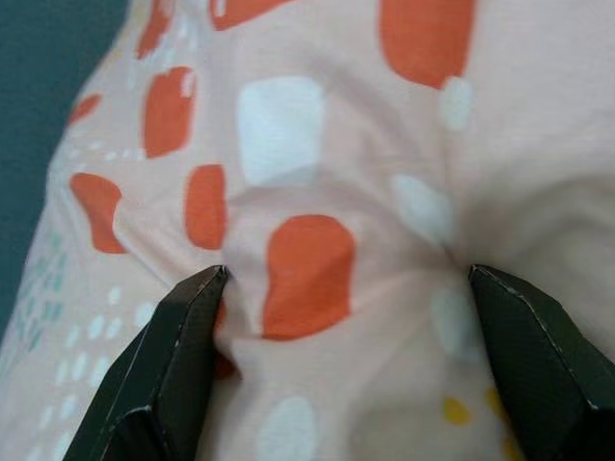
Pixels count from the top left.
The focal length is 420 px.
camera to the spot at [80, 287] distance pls It's about 0.132 m away.
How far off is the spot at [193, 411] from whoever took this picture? I'd say 0.084 m.
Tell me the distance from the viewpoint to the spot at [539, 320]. Roughly 0.081 m.
